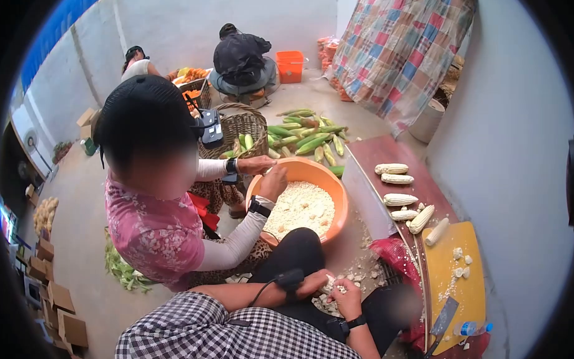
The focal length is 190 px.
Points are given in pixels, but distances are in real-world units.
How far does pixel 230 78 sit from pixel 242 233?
1.548 metres

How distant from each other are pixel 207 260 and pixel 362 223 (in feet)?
2.874

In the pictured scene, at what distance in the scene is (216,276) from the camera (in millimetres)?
541

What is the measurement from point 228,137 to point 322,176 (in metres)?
0.755

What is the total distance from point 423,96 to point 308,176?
84.9cm

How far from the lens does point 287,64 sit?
1964mm

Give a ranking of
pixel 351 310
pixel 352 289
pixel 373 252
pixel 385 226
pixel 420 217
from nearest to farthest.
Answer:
pixel 351 310
pixel 352 289
pixel 420 217
pixel 385 226
pixel 373 252

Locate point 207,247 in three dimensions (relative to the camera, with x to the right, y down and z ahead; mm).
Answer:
(-187, 160, 402)

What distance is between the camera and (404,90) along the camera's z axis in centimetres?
89.3

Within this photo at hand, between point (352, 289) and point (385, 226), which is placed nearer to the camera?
point (352, 289)

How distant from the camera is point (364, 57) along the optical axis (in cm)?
100.8

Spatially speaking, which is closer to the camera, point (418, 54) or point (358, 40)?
point (418, 54)

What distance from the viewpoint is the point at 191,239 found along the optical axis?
0.375 meters

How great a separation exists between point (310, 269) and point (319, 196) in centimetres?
60.8

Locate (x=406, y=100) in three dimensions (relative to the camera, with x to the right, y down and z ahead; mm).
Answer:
(705, -468, 891)

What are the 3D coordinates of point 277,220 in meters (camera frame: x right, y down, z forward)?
(-0.052, 0.218, 0.991)

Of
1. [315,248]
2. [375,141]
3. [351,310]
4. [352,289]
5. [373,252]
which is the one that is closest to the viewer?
[351,310]

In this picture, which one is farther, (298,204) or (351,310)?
(298,204)

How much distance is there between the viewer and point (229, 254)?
1.455 ft

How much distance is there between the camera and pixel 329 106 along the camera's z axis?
1.788 metres

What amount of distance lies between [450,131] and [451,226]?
21.13 inches

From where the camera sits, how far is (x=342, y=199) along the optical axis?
92.4 cm

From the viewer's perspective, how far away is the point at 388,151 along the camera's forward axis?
3.220 ft
